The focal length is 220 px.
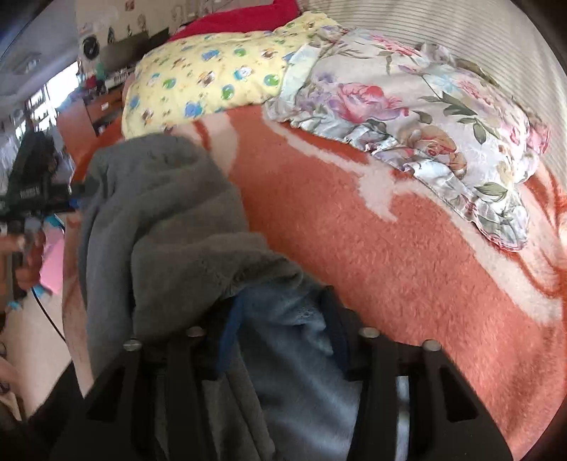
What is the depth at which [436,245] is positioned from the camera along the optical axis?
0.533 feet

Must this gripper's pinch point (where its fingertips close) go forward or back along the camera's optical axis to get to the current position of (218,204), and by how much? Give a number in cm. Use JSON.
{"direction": "forward", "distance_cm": 4.7}

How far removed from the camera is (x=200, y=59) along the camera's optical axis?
281mm

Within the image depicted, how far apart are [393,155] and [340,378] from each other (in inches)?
9.51

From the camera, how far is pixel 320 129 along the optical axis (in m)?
0.286

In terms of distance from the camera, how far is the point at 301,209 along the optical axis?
8.27 inches

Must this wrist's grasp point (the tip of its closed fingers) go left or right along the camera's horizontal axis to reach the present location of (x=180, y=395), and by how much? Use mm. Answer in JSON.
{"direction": "left", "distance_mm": 30}

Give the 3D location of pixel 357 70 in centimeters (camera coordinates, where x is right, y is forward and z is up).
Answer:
(11.3, 24.4, 24.3)

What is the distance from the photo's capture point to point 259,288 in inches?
4.48

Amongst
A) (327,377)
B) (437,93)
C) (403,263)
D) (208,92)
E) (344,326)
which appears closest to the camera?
(344,326)

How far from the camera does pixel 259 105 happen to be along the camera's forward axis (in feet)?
1.112

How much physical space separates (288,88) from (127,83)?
547 mm

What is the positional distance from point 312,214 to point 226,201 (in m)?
0.080

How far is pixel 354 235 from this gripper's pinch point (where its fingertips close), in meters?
0.090

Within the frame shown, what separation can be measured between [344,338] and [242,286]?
57 mm

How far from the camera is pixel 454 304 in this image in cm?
13.1

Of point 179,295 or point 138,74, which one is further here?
point 138,74

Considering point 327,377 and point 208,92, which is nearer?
point 327,377

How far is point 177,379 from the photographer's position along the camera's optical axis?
5.1cm

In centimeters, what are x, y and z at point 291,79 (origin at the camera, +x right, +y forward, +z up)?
(1.8, 30.5, 26.2)

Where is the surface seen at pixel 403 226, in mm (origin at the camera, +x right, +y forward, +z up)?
(113, 181, 7)

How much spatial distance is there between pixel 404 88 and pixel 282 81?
7.89 inches

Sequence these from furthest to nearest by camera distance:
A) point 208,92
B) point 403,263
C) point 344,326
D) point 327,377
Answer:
point 208,92, point 403,263, point 327,377, point 344,326

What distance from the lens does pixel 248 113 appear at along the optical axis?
33.6 centimetres

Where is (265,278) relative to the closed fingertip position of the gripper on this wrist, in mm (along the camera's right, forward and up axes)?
(-10, -15, 13)

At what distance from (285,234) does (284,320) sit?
8.9 cm

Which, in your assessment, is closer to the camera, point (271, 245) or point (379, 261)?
point (379, 261)
